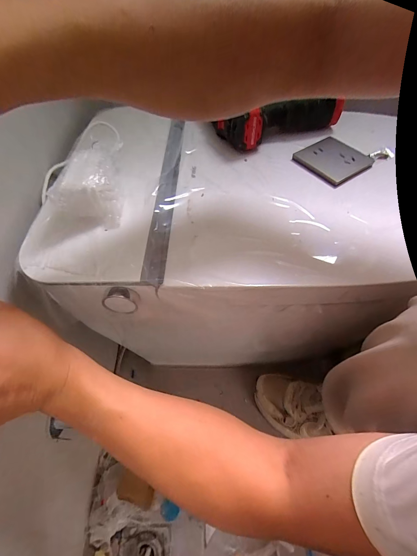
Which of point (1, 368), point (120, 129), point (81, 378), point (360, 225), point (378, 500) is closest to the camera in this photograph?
point (378, 500)

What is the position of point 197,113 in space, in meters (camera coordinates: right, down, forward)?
(-0.009, -0.139, 0.222)

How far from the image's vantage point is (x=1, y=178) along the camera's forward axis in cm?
36.4

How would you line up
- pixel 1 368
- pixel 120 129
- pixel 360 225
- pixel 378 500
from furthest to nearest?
pixel 120 129, pixel 360 225, pixel 1 368, pixel 378 500

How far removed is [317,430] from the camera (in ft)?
1.59

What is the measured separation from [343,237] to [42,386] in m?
0.34

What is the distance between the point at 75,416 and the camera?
22.4 centimetres

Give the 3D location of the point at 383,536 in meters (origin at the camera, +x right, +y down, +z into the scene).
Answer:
(0.101, 0.149, 0.151)

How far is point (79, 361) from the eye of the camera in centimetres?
23.9

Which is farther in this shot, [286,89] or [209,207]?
[209,207]

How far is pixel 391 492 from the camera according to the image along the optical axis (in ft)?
0.51

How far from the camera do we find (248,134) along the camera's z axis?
371 mm

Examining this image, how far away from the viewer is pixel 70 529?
460 mm

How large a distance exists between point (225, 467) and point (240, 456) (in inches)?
0.58

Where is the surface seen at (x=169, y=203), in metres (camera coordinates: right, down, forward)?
(-0.048, -0.092, 0.325)

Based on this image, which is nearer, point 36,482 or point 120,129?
point 120,129

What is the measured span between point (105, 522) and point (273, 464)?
428 millimetres

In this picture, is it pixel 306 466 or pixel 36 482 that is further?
pixel 36 482

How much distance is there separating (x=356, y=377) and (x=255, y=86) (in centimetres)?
28.2

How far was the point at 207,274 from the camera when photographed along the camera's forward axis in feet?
0.92

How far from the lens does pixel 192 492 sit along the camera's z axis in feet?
0.68

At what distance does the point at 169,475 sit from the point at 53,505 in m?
0.44

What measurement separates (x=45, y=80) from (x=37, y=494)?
62.9 centimetres
